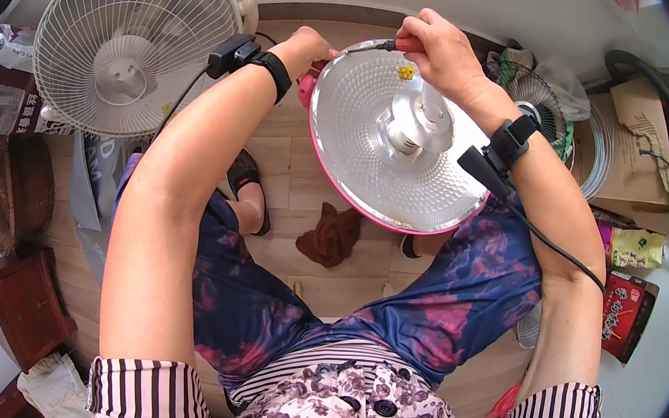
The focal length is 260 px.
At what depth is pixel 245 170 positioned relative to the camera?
0.629 metres

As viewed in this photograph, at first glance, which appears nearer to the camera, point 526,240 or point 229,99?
point 229,99

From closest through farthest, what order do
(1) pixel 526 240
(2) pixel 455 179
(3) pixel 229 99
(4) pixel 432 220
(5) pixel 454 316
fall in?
(3) pixel 229 99
(1) pixel 526 240
(5) pixel 454 316
(4) pixel 432 220
(2) pixel 455 179

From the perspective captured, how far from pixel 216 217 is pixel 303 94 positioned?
0.220 meters

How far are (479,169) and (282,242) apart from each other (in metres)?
0.572

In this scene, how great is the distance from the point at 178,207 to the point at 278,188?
1.759ft

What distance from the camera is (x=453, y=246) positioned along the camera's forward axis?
1.259 feet

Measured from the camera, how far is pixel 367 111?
0.432m

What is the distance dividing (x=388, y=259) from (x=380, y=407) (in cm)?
56.8

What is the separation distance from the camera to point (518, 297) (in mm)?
250

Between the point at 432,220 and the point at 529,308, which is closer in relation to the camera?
the point at 529,308

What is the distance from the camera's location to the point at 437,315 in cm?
34.5

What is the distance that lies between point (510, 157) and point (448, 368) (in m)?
0.334

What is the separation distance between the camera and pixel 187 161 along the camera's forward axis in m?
0.166

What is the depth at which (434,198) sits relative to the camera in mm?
417

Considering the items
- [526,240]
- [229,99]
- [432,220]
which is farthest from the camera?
[432,220]

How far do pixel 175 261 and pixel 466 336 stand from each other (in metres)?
0.351

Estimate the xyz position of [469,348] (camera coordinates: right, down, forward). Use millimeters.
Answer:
(197, 201, 300)

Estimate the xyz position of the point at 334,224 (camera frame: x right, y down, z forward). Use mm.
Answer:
(-1, 41, 669)

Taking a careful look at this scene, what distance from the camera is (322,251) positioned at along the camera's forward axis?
682 mm

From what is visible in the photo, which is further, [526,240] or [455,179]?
[455,179]

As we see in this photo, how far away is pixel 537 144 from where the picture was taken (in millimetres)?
192

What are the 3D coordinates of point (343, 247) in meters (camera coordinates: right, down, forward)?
(0.025, 0.104, 0.692)
